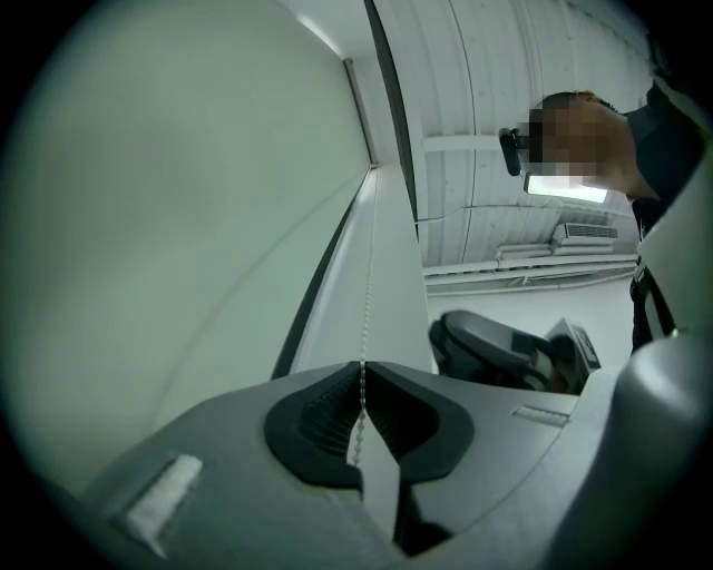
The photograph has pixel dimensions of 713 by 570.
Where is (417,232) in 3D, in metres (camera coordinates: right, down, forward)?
(0.584, -0.479, 1.522)

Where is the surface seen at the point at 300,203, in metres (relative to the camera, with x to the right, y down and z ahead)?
(-0.111, -0.158, 0.308)

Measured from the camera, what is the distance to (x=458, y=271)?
1569 mm

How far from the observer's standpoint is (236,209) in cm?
17.6

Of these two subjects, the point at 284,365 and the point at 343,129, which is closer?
the point at 284,365

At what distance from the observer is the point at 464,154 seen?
3.437 feet

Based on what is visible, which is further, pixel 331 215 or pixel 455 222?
pixel 455 222

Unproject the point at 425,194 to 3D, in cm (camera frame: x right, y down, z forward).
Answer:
(56.1, -71.8, 122.6)

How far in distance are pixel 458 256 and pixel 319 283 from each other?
1.955m

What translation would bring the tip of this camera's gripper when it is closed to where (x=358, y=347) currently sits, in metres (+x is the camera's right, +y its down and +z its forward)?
(-0.005, 0.054, 0.153)

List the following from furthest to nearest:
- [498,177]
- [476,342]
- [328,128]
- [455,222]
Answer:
[455,222] → [498,177] → [328,128] → [476,342]

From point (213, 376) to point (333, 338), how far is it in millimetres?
190

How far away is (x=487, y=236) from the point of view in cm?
152.5

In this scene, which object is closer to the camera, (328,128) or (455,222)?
(328,128)

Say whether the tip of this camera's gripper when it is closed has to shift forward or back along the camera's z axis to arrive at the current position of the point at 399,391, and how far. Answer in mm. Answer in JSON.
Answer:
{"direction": "back", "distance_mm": 39}

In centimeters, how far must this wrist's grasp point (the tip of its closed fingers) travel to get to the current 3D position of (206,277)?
18.0

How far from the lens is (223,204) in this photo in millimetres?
157

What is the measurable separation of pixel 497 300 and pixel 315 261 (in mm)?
2157

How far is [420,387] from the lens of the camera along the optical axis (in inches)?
2.68

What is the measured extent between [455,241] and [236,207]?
1977mm

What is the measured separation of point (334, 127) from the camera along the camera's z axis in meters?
0.459

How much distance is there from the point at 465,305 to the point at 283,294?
2006mm

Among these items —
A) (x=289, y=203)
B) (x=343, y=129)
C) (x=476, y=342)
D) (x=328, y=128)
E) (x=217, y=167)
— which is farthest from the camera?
(x=343, y=129)

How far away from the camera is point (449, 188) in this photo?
1296 millimetres

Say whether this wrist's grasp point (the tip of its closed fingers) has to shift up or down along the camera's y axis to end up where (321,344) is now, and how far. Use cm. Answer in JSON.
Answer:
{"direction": "down", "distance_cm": 5.8}

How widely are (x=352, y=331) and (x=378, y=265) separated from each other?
0.161 meters

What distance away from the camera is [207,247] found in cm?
14.4
